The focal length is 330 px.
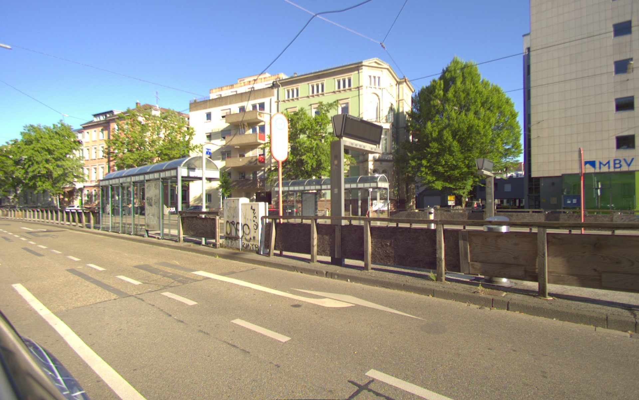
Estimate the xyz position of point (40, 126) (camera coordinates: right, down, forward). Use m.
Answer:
(-44.84, -11.52, 54.22)

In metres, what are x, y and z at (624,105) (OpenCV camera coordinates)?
(30.75, -8.97, 32.94)

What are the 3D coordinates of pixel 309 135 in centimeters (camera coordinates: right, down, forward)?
(-47, -595, 3226)

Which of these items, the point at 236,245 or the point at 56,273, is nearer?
the point at 56,273

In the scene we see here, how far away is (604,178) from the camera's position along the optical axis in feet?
88.1

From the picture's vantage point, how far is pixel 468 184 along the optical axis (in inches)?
1277

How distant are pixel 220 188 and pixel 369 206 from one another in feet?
79.6

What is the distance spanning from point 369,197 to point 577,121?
25.2 metres

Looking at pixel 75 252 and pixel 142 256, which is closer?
pixel 142 256

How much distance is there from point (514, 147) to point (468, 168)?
5.84 meters

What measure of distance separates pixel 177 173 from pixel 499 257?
32.9 ft

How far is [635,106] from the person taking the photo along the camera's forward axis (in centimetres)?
2880

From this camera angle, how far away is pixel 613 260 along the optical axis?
4133 millimetres

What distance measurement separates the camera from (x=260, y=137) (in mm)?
40864

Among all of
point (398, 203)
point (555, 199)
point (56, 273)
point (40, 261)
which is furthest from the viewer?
point (398, 203)

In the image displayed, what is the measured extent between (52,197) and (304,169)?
60.5 metres

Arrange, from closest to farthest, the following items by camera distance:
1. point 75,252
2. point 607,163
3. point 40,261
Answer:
point 40,261 < point 75,252 < point 607,163

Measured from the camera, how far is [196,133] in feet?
155

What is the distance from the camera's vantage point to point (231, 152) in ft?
145

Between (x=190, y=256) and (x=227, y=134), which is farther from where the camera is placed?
(x=227, y=134)

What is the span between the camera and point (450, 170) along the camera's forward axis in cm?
3132

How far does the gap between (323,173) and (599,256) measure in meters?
26.6

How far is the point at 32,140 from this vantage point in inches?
2056
